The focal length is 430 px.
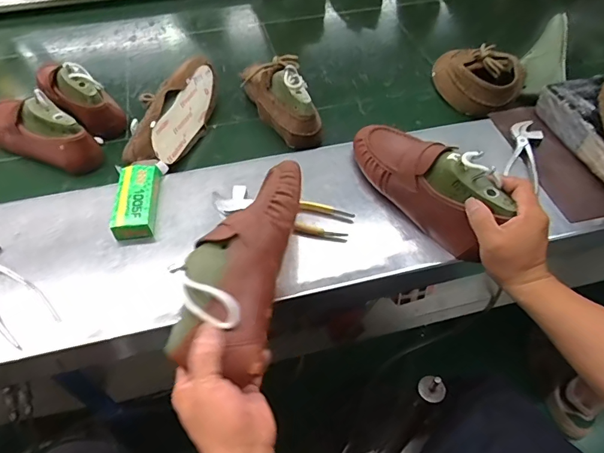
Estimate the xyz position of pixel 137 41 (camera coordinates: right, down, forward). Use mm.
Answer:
(-370, -416, 963)

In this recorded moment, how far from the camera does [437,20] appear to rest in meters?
1.367

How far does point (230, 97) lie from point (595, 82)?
2.046ft

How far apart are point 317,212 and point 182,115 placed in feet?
1.018

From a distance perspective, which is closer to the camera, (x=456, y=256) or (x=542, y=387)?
(x=456, y=256)

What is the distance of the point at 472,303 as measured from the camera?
0.997 meters

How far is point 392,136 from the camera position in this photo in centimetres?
61.1

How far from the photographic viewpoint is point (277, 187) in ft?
1.573

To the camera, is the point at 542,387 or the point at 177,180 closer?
the point at 177,180

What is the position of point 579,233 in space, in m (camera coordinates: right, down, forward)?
(0.376, 0.010, 0.578)

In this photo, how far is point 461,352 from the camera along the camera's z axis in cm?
110.7

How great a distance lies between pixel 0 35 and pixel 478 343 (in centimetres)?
182.4

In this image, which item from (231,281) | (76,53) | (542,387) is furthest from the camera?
(542,387)

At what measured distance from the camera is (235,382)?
0.385 metres

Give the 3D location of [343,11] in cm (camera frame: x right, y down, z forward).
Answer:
(12.1, -62.5, 124.0)

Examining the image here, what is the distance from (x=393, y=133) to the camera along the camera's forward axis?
61.8 centimetres

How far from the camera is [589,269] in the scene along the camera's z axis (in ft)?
4.037

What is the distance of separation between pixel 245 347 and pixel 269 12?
3.565 feet

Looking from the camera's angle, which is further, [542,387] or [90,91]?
[542,387]

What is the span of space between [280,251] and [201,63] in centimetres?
47.2

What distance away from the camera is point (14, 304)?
50.4cm

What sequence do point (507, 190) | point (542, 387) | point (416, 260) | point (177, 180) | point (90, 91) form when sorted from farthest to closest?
point (542, 387)
point (90, 91)
point (177, 180)
point (416, 260)
point (507, 190)

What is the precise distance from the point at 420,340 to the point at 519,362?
0.802 feet
